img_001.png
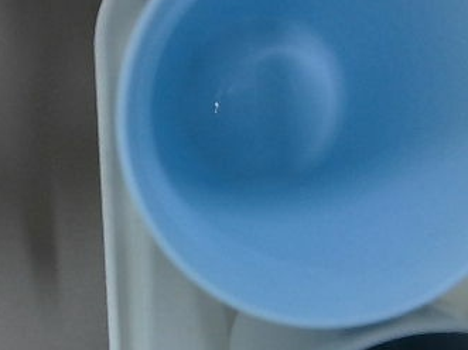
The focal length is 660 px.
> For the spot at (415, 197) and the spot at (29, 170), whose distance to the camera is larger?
spot at (29, 170)
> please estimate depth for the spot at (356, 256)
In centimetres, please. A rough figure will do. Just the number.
14
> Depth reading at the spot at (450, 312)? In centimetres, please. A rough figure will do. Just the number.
21
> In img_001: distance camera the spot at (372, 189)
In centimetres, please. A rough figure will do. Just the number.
16
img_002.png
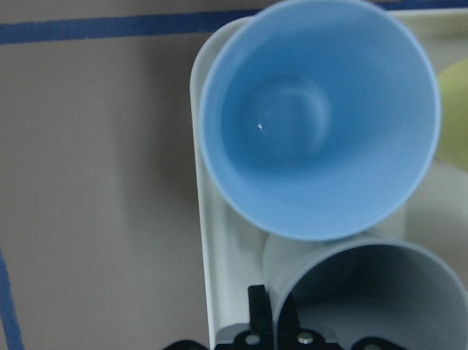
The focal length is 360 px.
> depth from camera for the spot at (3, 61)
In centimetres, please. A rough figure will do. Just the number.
19
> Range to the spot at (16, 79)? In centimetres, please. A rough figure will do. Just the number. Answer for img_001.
19
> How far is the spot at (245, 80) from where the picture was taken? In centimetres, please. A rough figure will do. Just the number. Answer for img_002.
17
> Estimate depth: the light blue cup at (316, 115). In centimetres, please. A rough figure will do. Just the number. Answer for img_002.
19
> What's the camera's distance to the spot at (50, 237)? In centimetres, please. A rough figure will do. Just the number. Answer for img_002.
20
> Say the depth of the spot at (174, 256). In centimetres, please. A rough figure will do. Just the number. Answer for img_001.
11
